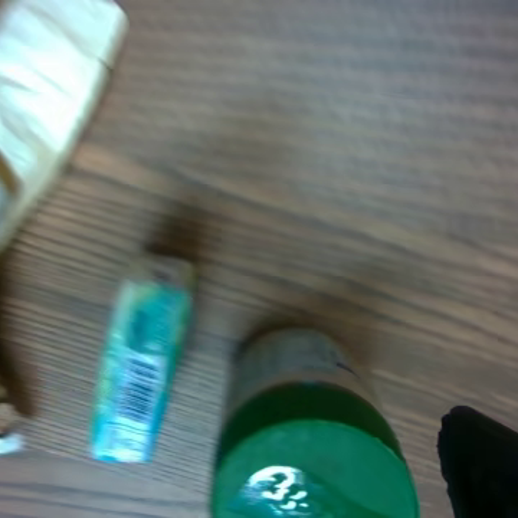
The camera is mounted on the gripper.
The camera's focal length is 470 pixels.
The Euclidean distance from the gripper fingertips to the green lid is 6.2 cm.
